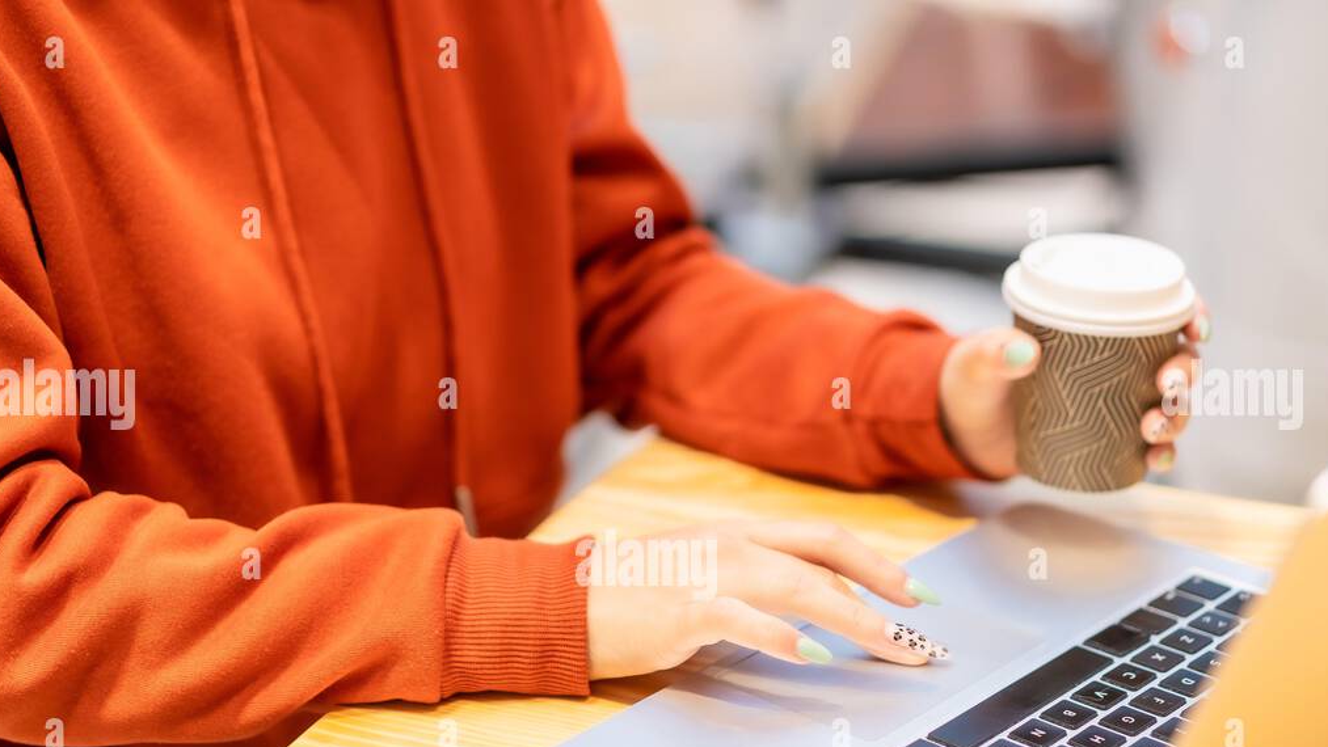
Give the true size of the paper coffee cup at column 1093, row 351 along its longest axis. Measure in cm. Number only.
10.6
Work out how long the white plastic cup lid is. Measure in cm. Number only.
8.0
gripper aperture needed for the paper coffee cup at column 1093, row 351, in cm? Number only.
6.7
What distance separates the white plastic cup lid from the camera, in cm? Number only.
105.8
